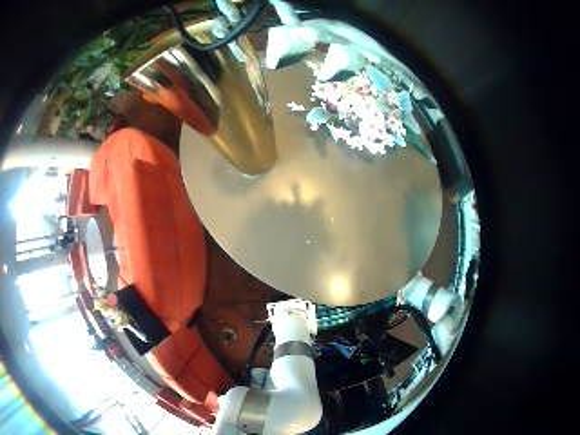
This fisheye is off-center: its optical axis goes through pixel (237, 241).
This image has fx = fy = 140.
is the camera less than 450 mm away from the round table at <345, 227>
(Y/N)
Y
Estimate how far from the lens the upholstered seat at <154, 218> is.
26.3 in
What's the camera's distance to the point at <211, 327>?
53.6 in
